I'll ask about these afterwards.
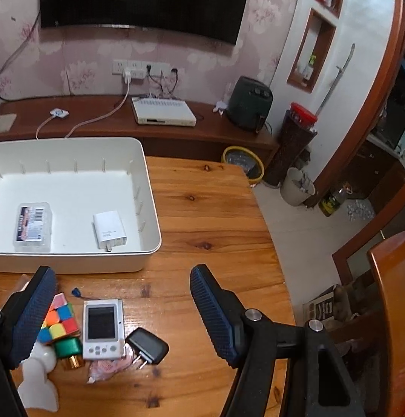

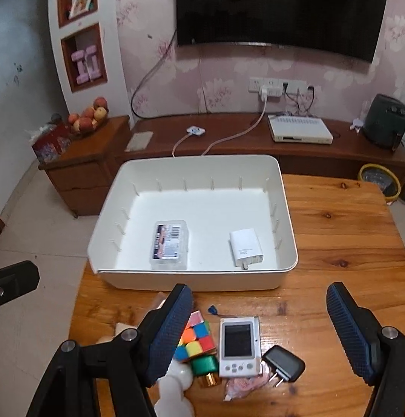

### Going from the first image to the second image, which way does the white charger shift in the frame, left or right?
right

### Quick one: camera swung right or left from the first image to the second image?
left

